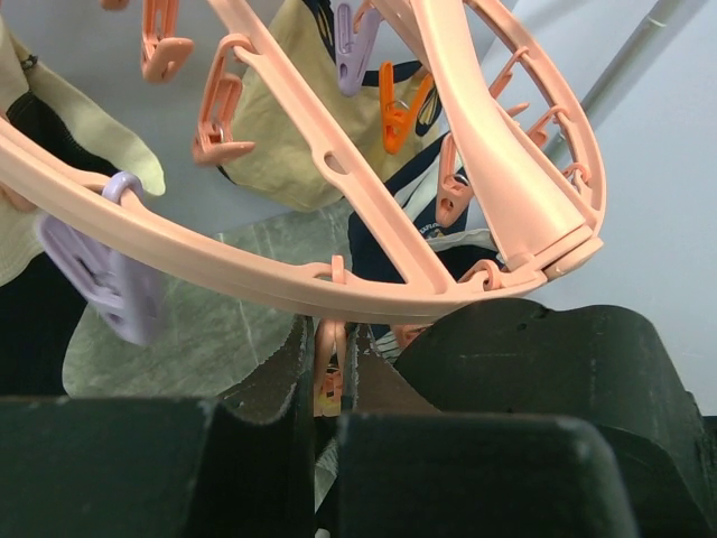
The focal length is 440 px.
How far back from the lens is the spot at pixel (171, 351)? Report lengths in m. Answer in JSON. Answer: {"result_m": 0.461}
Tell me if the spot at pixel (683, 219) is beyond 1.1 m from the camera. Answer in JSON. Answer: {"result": false}
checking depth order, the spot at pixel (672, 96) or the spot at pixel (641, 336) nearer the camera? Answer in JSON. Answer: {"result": "spot at pixel (641, 336)"}
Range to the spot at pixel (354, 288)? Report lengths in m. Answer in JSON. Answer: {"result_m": 0.114}
